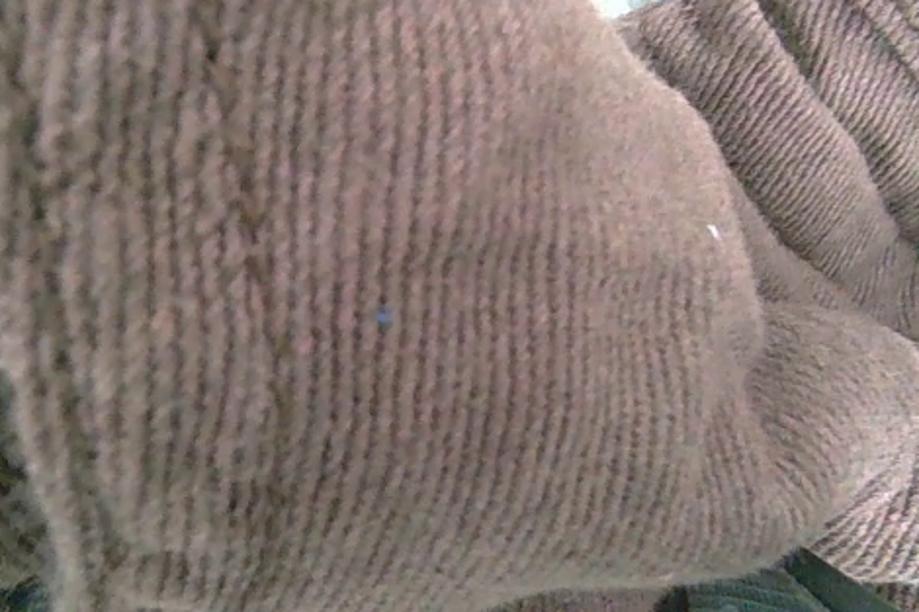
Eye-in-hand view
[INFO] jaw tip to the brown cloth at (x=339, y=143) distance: 6 centimeters
